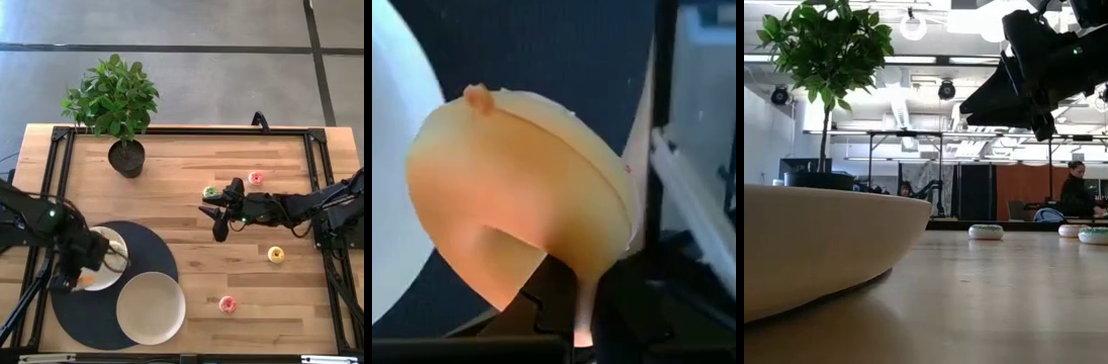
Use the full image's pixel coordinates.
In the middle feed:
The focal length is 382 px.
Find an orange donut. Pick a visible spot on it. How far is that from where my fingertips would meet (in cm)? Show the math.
Where the fingertips would meet: at (589, 267), depth ≈ 11.0 cm
Orange donut: at (522, 203), depth ≈ 9.3 cm
Ahead = object depth − fingertip depth = 9.3 − 11.0 = -1.7 cm
Right of the fingertips ≈ -1.8 cm
Down from the fingertips ≈ -1.8 cm
Straight-line distance = √(ahead² + right² + down²) = √((-1.7)² + (-1.8)² + (-1.8)²) = 3.1 cm
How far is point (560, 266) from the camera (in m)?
0.090
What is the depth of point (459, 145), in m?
0.096
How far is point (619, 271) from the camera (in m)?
0.088
